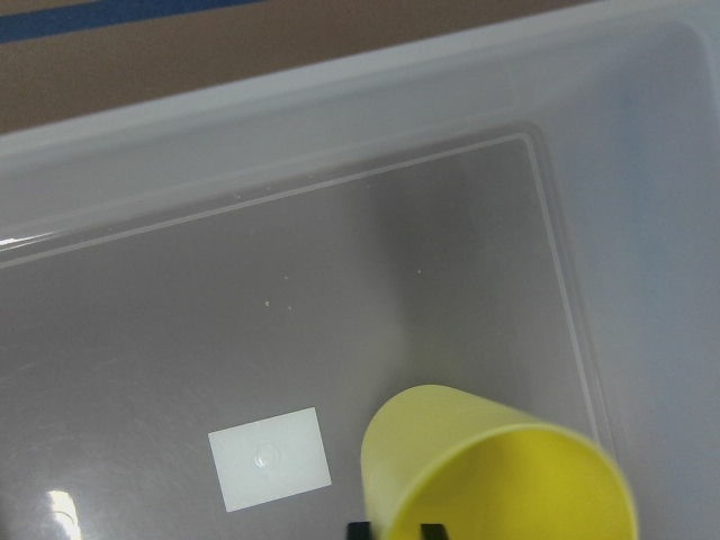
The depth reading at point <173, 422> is 8 in.
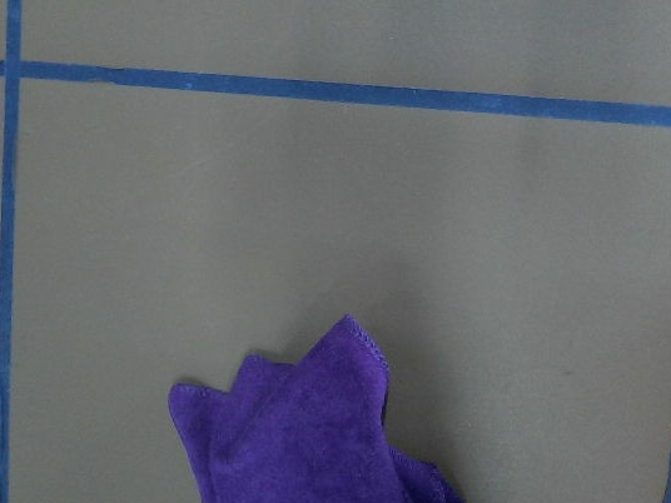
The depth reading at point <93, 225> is 14 in.
